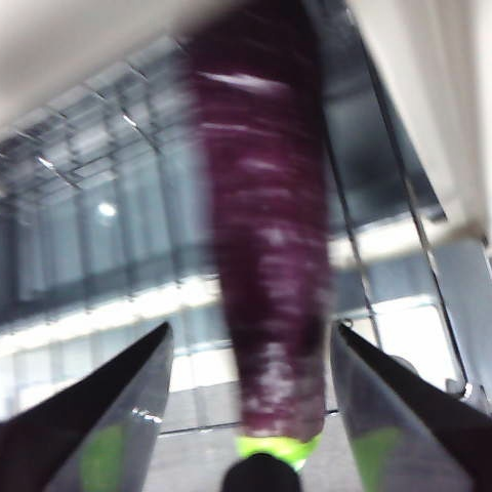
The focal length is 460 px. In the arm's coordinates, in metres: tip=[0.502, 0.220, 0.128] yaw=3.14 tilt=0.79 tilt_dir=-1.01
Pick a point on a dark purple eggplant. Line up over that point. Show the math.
Dark purple eggplant: at (261, 257)
Where the gripper would land: (254, 333)
Offset right in the picture ≈ 0.010 m
Offset up in the picture ≈ 0.019 m
Picture right, in the arm's axes = (cos(yaw), sin(yaw)) = (cos(3.14), sin(3.14)) = (-1.000, 0.002)
Picture up, in the arm's axes = (-sin(yaw), cos(yaw)) = (-0.002, -1.000)
Move = offset right · picture right + offset up · picture up = 0.010 · (-1.000, 0.002) + 0.019 · (-0.002, -1.000) = (-0.010, -0.019) m
New position = tip + move = (0.502, 0.220) + (-0.010, -0.019) = (0.492, 0.201) m
Distance to move = √((-0.010)² + (-0.019)²) = 0.021 m
Lined up to begin with (within 0.02 m)? 0.021 ≥ 0.02, so no
